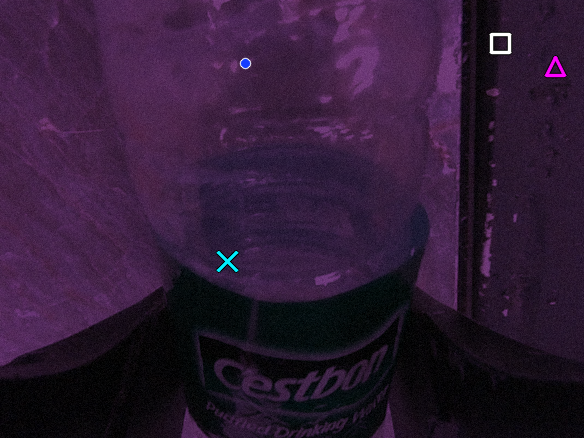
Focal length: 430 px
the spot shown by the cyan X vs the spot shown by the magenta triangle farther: The spot shown by the magenta triangle
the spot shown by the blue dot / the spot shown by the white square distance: 6.5 cm
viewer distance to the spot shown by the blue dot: 11.0 cm
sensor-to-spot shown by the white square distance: 10.8 cm
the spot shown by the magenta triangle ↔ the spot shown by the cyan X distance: 9.7 cm
